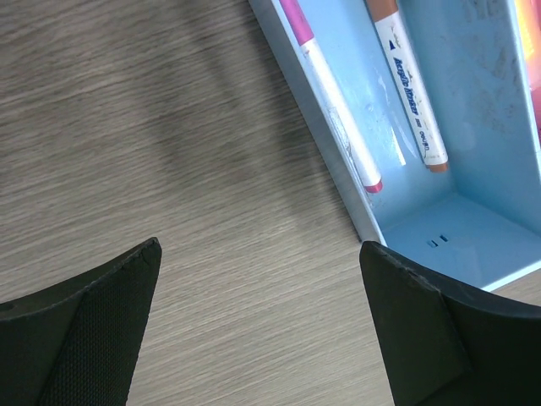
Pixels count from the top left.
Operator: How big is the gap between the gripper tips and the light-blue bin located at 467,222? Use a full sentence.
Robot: The straight-line distance between the gripper tips and the light-blue bin located at 467,222 is 4.6 inches.
